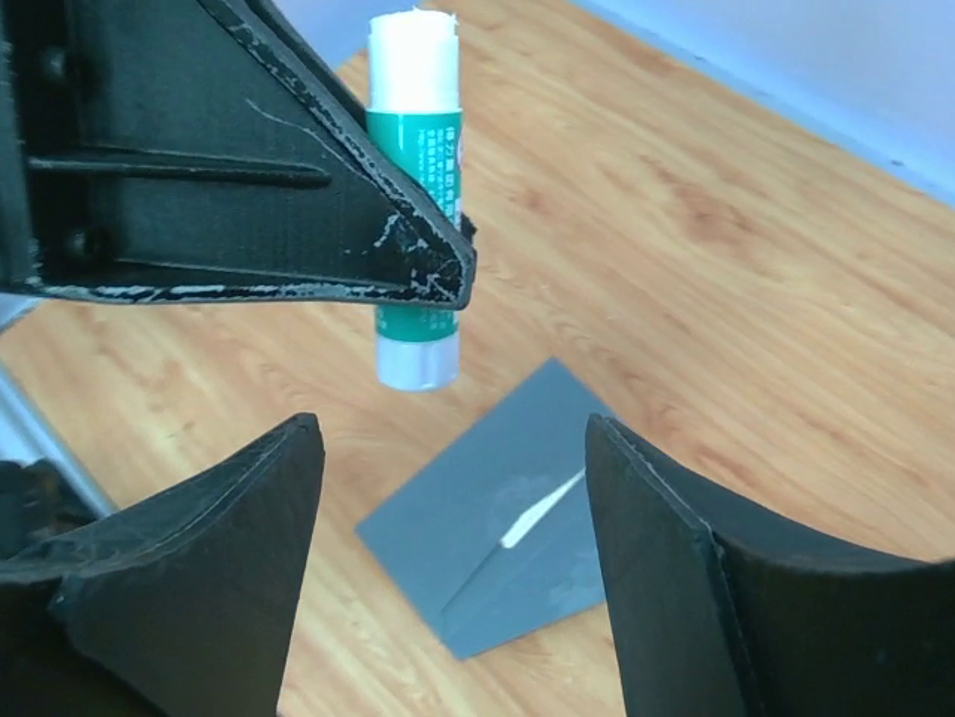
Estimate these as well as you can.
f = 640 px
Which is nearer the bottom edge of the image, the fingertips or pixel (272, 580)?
Pixel (272, 580) is closer to the bottom edge than the fingertips.
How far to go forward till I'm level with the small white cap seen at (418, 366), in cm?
About 0.7 centimetres along the axis.
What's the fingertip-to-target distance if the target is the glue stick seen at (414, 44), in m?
It measures 0.082 metres.
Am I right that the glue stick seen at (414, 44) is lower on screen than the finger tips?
No.
